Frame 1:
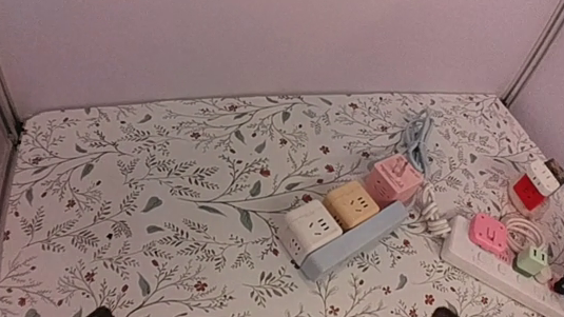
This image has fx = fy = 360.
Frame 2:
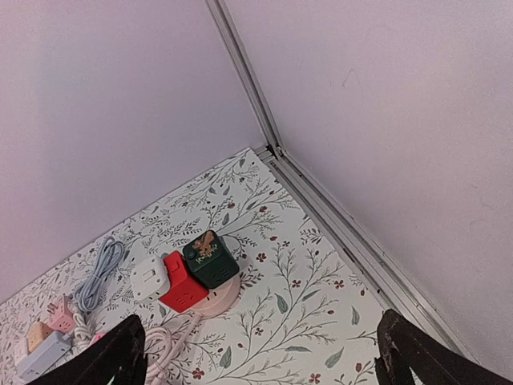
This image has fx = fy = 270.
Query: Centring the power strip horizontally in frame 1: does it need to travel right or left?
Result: Left.
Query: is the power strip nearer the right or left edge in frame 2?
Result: Left.
